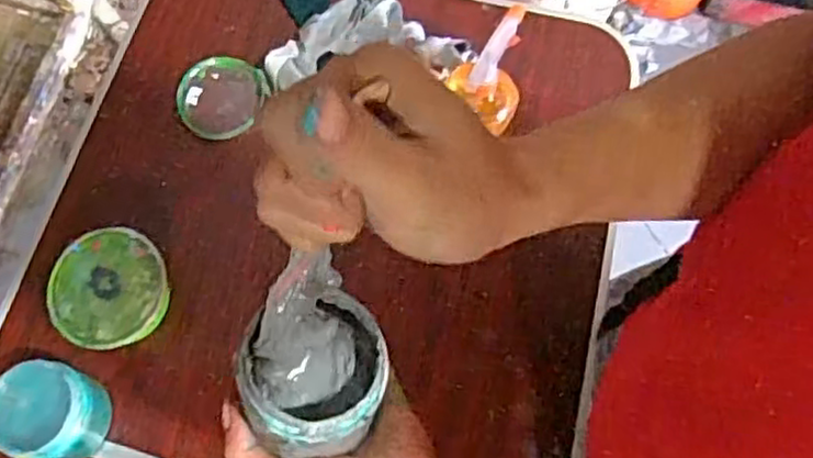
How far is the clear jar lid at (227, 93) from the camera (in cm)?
89.0
